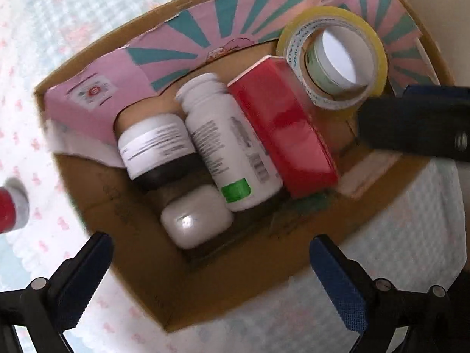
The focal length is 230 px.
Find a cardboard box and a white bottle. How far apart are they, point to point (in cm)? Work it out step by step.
Cardboard box: pixel (145, 248), depth ≈ 15.7 cm
White bottle: pixel (244, 173), depth ≈ 17.1 cm
Difference in the image plane ≈ 9.0 cm
Depth difference = 17.1 − 15.7 = 1.4 cm
Straight-line distance = √(difference in the image plane² + depth difference²) = √(9.0² + 1.4²) = 9.1 cm
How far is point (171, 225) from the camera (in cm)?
18.1
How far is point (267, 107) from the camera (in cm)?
16.8
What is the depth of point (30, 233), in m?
0.21
